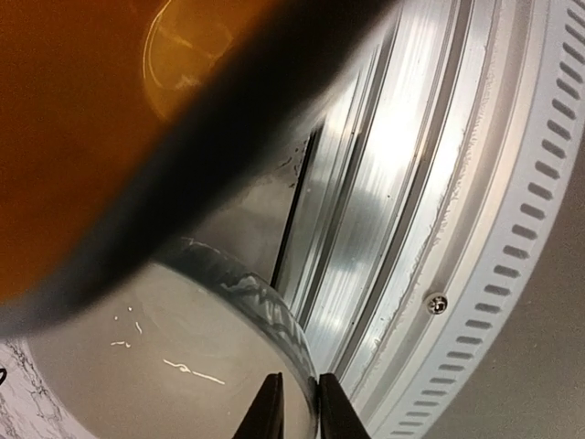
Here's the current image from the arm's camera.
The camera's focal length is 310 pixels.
does point (178, 127) sit further than 30 centimeters away from the lens
(Y/N)
Answer:
N
How far does point (150, 337) lie from the point of view of this shot? Give it in cm. Just the number.
Answer:
13.2
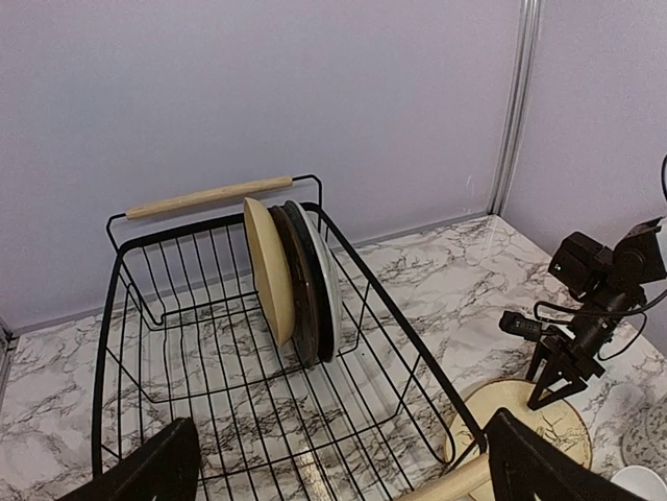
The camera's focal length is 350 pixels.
does point (139, 52) sit further than 70 centimeters away from the lens
(Y/N)
Answer:
N
How far does point (559, 212) lie from the point of view of this shot? Give it in cm. Just the number.
Answer:
68.4
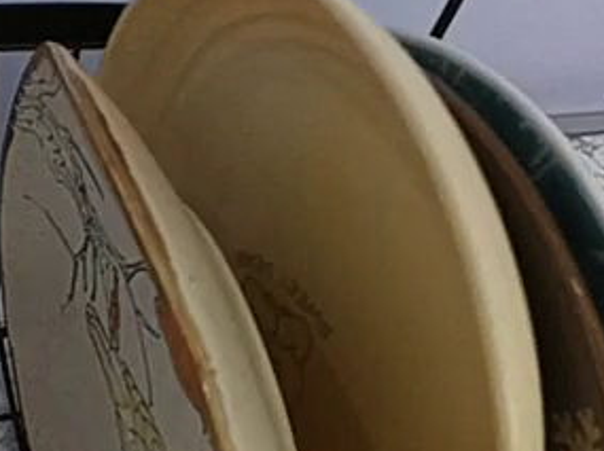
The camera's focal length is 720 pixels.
does point (573, 41) sit further than 30 centimeters away from the lens
(Y/N)
Answer:
Y
How far does point (494, 320) lie from the point of view of this shot? Give it in cm. Just the number.
Answer:
9.0
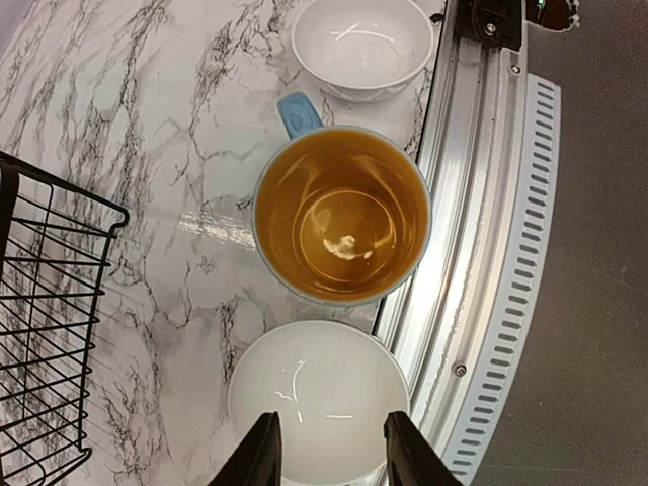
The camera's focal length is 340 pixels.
does point (294, 201) sit further than 9.1 centimeters away from the lens
(Y/N)
Answer:
Y
How far does point (588, 425) lie from the point of view of this shot? Give it in cm. Just the number.
Answer:
23.4
